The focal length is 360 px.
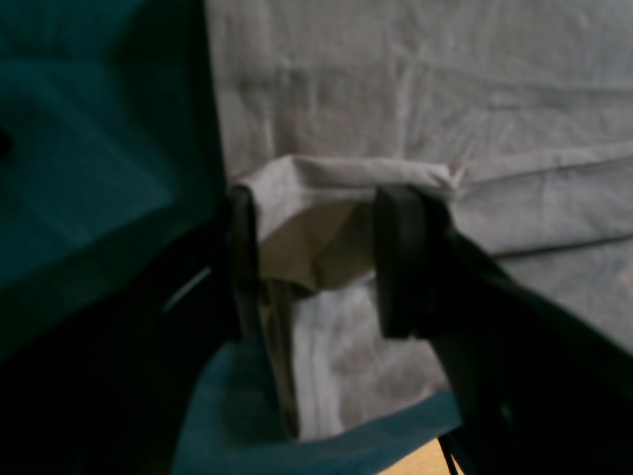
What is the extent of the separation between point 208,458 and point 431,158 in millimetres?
155

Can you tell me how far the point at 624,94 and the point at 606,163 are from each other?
0.102 feet

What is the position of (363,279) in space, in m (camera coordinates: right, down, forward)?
(0.018, 0.016, 0.136)

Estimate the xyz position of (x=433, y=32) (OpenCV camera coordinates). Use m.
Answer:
(0.045, -0.078, 0.135)

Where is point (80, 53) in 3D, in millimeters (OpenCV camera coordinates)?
(-76, -60, 119)

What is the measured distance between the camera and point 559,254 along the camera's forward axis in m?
0.161

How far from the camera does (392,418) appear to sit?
165 mm

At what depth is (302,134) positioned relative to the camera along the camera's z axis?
12.8cm

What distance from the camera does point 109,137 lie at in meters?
0.125

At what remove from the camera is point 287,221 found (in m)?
0.130

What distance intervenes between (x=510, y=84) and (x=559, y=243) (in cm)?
7.5

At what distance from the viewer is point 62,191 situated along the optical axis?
0.126 m

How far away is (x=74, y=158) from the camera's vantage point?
0.409ft

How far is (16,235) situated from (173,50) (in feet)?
0.273

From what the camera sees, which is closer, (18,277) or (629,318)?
(18,277)

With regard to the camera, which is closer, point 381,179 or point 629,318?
point 381,179

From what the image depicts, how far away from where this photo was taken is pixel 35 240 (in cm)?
12.8

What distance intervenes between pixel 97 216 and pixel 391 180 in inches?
4.19

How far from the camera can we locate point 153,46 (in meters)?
0.122

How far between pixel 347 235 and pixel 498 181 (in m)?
0.067
